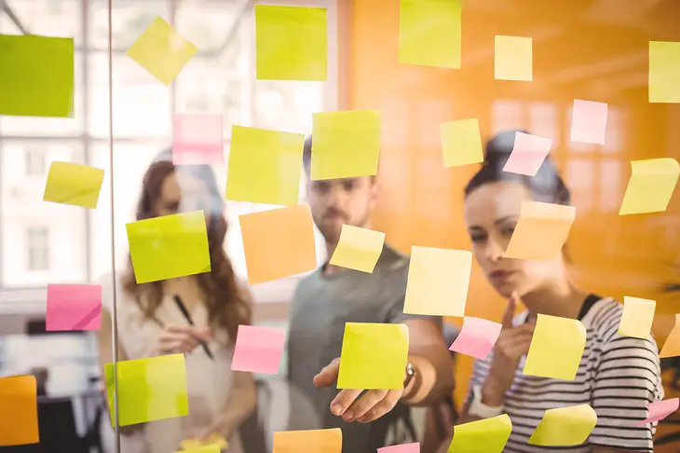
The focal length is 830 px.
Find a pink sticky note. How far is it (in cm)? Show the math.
Position in the image: (74, 307)
Edges: (47, 311), (101, 303)
Size in pixels = √((101 - 47)² + (311 - 303)²) = 55 px
True size ≈ 5.4 cm
Distance from the camera = focal length · true size / size in pixels = 830 · 5.4 / 55 = 81.5 cm
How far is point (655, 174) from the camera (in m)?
0.942
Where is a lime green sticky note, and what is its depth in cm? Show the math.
Position in the image: (169, 246)
Edges: (130, 254), (207, 239)
Size in pixels = √((207 - 130)² + (254 - 239)²) = 78 px
True size ≈ 7.8 cm
Distance from the camera = focal length · true size / size in pixels = 830 · 7.8 / 78 = 83.0 cm
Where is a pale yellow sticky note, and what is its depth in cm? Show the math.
Position in the image: (540, 230)
Edges: (506, 257), (572, 206)
Size in pixels = √((572 - 506)² + (257 - 206)²) = 83 px
True size ≈ 9.1 cm
Distance from the camera = focal length · true size / size in pixels = 830 · 9.1 / 83 = 91.0 cm
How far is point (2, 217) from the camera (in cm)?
80.4
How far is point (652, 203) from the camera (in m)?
0.945
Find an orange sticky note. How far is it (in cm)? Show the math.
Position in the image: (278, 242)
Edges: (248, 269), (311, 213)
Size in pixels = √((311 - 248)² + (269 - 213)²) = 84 px
True size ≈ 8.6 cm
Distance from the camera = focal length · true size / size in pixels = 830 · 8.6 / 84 = 85.0 cm
